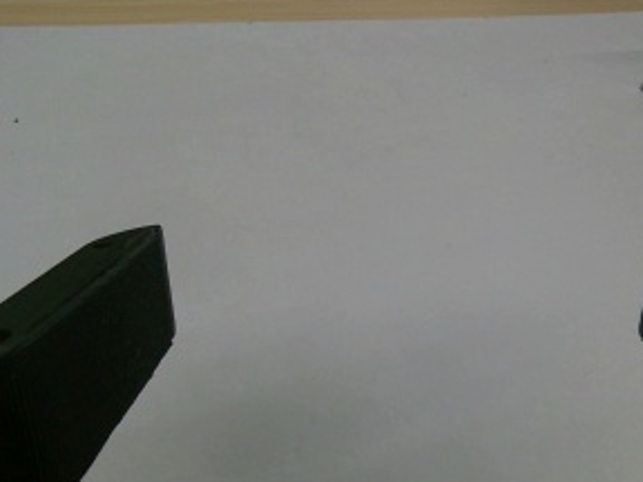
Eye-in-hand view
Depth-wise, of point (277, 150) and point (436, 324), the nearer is point (436, 324).
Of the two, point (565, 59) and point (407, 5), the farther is point (407, 5).
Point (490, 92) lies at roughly 12.7 in from the camera.
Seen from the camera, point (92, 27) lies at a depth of 13.1 in.
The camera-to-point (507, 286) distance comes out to 8.4 in.
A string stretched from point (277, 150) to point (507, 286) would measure 5.4 in.
